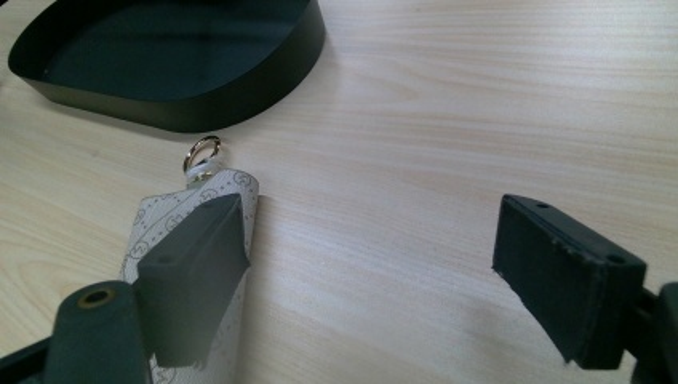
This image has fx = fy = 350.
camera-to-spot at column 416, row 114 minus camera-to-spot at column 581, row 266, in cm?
12.4 centimetres
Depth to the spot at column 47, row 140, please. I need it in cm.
26.8 centimetres
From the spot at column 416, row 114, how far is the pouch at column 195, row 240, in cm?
14.5 centimetres
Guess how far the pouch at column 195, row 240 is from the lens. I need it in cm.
7.5 centimetres
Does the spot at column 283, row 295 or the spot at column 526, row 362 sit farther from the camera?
the spot at column 283, row 295
